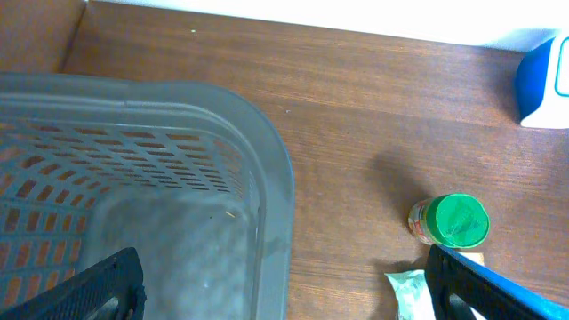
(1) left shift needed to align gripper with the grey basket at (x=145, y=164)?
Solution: Yep.
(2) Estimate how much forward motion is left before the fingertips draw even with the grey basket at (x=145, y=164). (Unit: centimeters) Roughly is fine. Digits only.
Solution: 20
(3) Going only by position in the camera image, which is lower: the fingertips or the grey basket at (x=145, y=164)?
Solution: The fingertips.
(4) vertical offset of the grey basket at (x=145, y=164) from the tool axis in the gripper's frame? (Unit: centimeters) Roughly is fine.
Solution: down by 7
